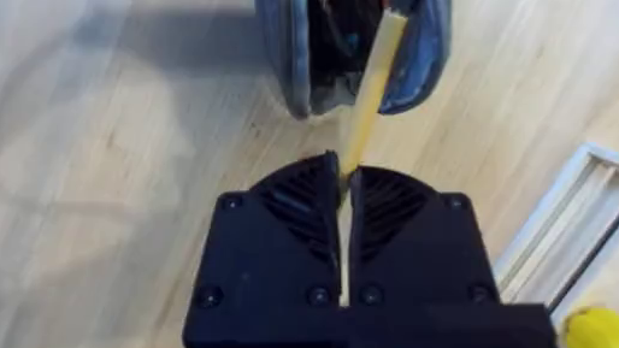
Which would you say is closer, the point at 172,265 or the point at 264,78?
the point at 264,78

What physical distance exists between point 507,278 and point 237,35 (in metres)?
0.310

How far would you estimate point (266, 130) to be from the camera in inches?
12.35

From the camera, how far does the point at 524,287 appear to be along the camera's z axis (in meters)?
0.390

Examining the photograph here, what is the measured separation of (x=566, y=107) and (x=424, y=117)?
0.135 metres

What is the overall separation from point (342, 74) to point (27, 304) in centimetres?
26.5

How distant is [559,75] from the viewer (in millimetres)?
350

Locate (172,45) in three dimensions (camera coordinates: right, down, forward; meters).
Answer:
(-0.086, -0.082, 0.283)

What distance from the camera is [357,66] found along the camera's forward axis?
0.250 m

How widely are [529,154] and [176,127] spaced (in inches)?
11.39

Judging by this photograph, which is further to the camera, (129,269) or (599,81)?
(599,81)

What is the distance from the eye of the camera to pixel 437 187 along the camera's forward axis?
362 mm

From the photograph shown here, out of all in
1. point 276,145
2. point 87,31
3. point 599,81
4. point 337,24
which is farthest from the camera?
point 599,81

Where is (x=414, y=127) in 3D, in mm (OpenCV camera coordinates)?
(82, -37, 338)

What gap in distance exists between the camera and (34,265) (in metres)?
0.311

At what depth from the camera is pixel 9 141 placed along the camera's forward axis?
0.282 metres

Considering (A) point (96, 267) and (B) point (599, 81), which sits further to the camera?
(B) point (599, 81)

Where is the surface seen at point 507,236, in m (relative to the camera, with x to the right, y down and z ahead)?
(0.182, 0.058, 0.396)

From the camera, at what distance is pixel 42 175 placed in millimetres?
293

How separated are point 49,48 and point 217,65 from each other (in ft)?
0.316

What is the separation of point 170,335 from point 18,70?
0.213 meters

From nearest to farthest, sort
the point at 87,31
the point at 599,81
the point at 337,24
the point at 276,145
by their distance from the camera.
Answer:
the point at 337,24, the point at 87,31, the point at 276,145, the point at 599,81

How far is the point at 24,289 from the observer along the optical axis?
1.035 feet
